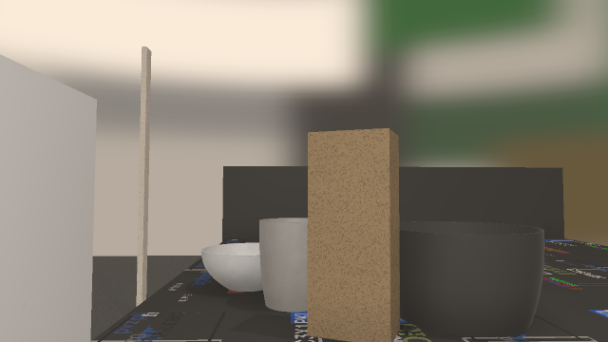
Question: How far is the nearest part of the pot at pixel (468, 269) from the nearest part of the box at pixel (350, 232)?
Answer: 0.6 centimetres

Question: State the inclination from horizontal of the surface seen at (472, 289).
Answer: 82°

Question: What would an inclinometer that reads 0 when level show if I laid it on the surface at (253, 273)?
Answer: 62°

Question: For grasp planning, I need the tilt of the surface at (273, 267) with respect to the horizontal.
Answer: 85°

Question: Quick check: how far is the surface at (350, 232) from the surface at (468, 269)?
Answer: 9.8 centimetres

